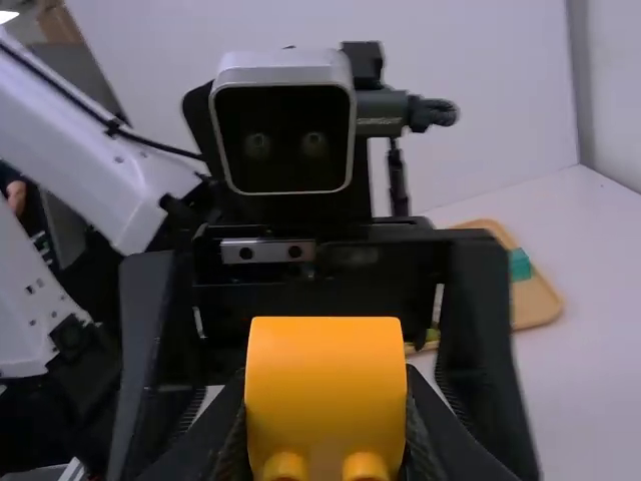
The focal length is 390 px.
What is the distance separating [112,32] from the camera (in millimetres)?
652

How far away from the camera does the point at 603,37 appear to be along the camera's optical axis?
0.604m

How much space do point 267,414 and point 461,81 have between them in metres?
0.733

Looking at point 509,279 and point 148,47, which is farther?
point 148,47

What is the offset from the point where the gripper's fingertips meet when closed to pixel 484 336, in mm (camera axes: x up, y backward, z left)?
(8, -21, -47)

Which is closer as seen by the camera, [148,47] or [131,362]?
[131,362]

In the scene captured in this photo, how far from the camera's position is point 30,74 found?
0.773ft

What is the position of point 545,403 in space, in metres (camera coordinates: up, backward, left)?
(-0.145, -0.358, -0.206)

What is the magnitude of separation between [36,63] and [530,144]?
2.471 feet

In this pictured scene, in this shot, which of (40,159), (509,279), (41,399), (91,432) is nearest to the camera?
(509,279)

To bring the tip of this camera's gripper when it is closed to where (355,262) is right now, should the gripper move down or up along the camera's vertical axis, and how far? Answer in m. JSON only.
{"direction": "up", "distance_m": 0.028}

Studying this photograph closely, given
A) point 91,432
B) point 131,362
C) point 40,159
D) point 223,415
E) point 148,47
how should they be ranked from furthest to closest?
point 148,47 → point 91,432 → point 40,159 → point 131,362 → point 223,415

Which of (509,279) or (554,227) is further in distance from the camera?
(554,227)

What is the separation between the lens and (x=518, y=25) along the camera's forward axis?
0.645 m

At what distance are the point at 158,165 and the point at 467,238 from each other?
0.646 feet

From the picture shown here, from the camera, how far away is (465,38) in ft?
2.147

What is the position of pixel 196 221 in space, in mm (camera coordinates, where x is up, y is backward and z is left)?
(14, -236, 75)

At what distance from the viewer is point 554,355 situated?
399 millimetres

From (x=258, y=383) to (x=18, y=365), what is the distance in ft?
1.158

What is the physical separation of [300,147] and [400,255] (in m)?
0.057

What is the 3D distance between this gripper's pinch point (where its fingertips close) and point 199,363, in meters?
0.080

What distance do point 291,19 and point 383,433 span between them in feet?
2.304

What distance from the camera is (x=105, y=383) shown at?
376 mm

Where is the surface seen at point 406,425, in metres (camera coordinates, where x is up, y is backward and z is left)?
(-0.035, -0.077, -0.017)

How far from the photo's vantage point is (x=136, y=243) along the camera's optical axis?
0.240 m

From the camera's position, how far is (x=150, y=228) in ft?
0.771

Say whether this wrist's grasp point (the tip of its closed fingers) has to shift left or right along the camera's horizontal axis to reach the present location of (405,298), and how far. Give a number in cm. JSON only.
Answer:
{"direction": "right", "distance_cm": 3.3}
